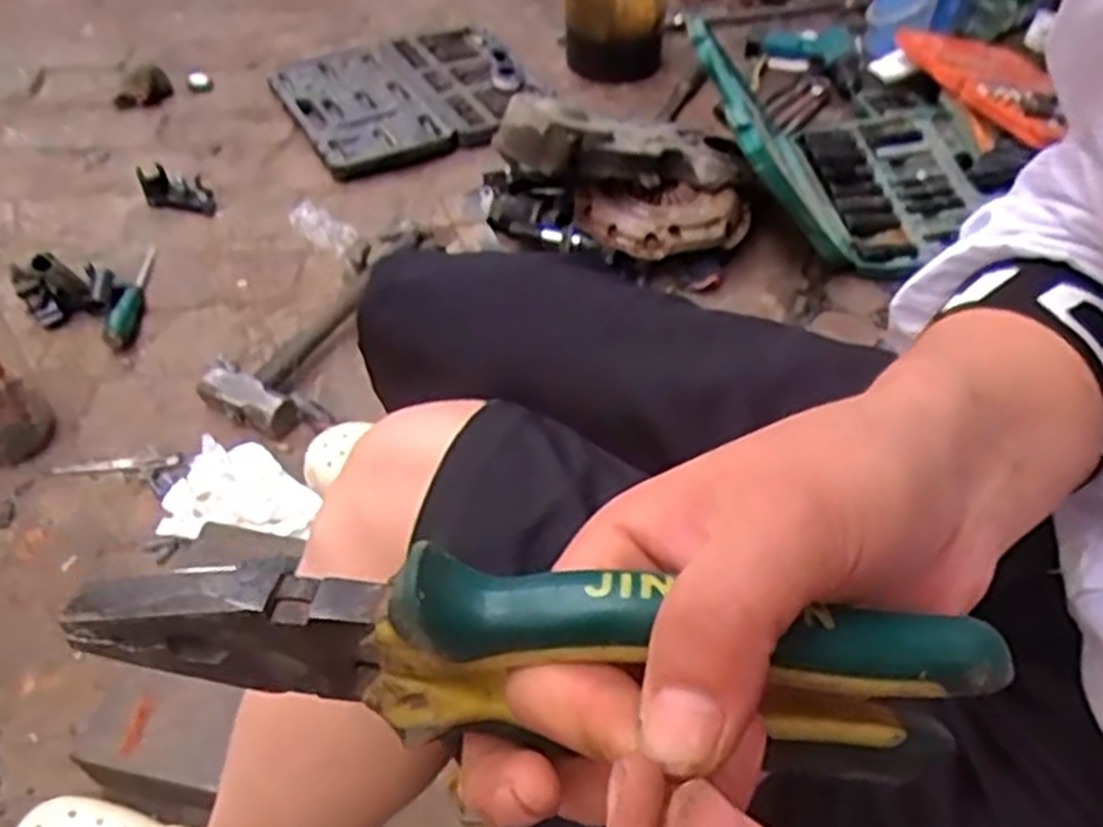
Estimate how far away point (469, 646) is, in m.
0.179
